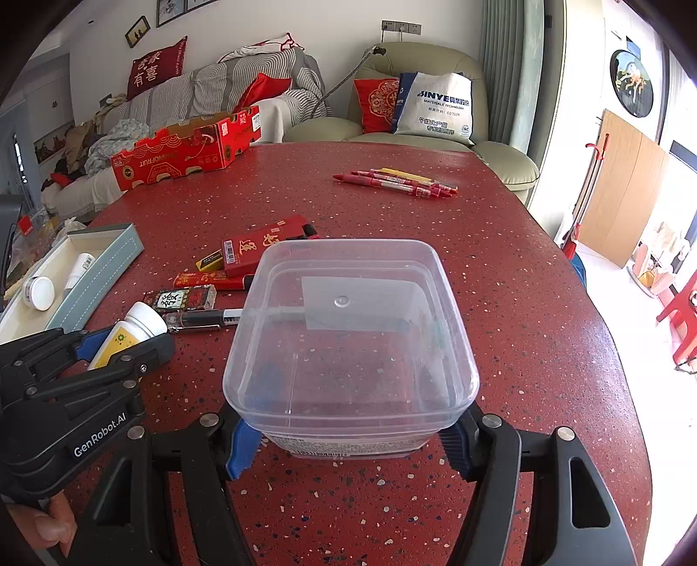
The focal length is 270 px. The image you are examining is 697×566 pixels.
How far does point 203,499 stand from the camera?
42mm

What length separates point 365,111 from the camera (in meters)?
1.059

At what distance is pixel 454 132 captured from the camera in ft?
2.836

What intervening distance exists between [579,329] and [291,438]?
0.230 meters

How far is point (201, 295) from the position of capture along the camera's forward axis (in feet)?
0.570

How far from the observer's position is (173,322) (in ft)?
0.519

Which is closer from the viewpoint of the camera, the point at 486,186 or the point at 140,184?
the point at 486,186

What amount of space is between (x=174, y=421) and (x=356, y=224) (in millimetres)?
226

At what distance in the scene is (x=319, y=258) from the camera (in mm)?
106

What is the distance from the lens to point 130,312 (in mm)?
132

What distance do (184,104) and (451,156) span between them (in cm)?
186.5

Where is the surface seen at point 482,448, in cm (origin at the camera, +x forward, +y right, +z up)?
(6.6, 4.0, -4.6)

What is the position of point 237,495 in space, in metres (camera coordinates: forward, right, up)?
(0.096, -0.055, -0.096)

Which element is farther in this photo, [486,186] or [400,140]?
[400,140]

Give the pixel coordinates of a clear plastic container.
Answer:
(353,343)

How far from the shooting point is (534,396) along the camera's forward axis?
13.2cm

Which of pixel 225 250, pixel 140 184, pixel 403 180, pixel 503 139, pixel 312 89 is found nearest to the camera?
pixel 225 250

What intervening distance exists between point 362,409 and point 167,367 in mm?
144
